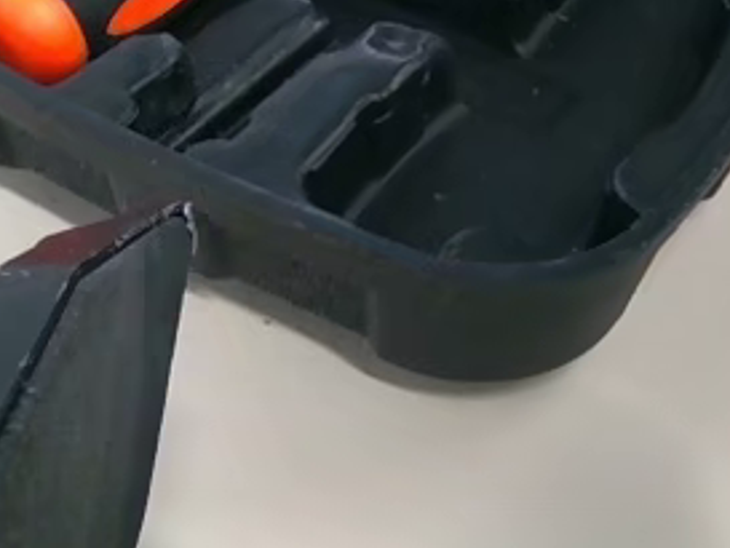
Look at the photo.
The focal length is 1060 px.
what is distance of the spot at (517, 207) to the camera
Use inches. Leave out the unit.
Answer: 7
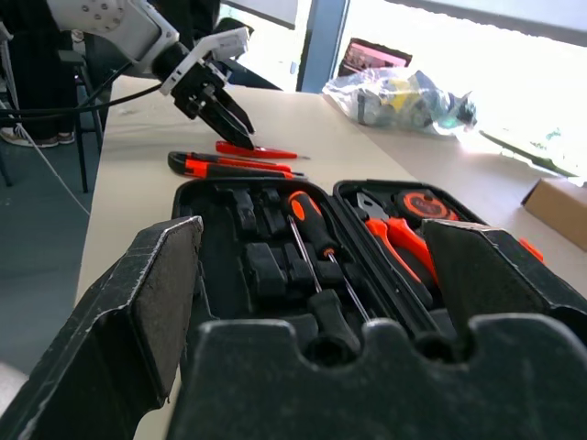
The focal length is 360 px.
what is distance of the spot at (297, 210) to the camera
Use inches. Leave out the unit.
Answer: 13
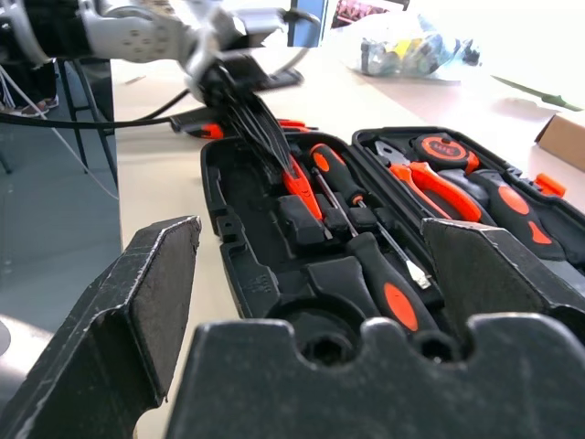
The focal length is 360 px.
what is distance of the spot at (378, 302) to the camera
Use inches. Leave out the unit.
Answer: 8
